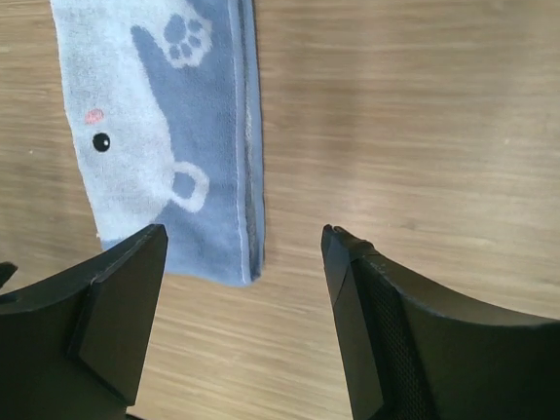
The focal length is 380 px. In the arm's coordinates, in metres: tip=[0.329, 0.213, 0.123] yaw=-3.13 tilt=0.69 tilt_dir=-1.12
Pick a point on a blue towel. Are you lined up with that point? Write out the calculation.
Blue towel: at (156, 27)
Spot straight below the gripper: (301, 174)
Error right in the image ≈ -0.093 m
Error up in the image ≈ 0.091 m
Image right, in the arm's axes = (cos(yaw), sin(yaw)) = (cos(-3.13), sin(-3.13)) = (-1.000, -0.012)
Image up, in the arm's axes = (-sin(yaw), cos(yaw)) = (0.012, -1.000)
Move = error right * image right + error up * image up = -0.093 * (-1.000, -0.012) + 0.091 * (0.012, -1.000) = (0.094, -0.090) m
Target = tip + move = (0.329, 0.213) + (0.094, -0.090) = (0.423, 0.123) m
Distance to move = sqrt(0.094^2 + (-0.090)^2) = 0.130 m
Lined up (within 0.02 m)? 0.130 >= 0.02, so no
